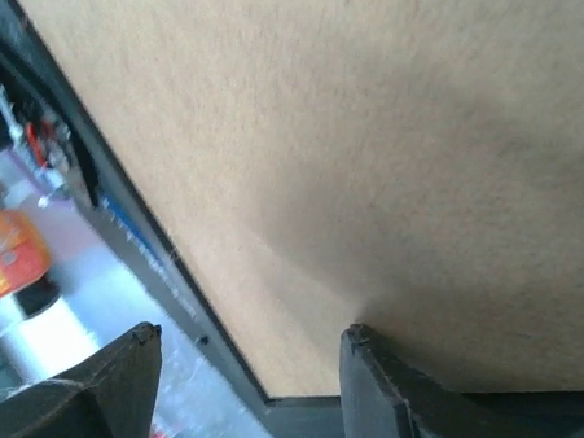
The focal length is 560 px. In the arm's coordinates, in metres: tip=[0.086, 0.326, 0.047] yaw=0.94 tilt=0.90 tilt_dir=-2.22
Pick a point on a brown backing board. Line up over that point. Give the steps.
Brown backing board: at (470, 149)
Where the gripper would land: (335, 276)
Offset right in the image ≈ 0.029 m
Offset up in the image ≈ 0.063 m
Image right, in the arm's axes = (cos(yaw), sin(yaw)) = (cos(0.94), sin(0.94)) = (0.590, 0.808)
Image up, in the arm's axes = (-sin(yaw), cos(yaw)) = (-0.808, 0.590)
Move = offset right × image right + offset up × image up = 0.029 × (0.590, 0.808) + 0.063 × (-0.808, 0.590) = (-0.034, 0.061) m
Target = tip + move = (0.086, 0.326) + (-0.034, 0.061) = (0.052, 0.387) m
Distance to move = √((-0.034)² + 0.061²) = 0.070 m
Already lined up (within 0.02 m)? 0.070 ≥ 0.02, so no
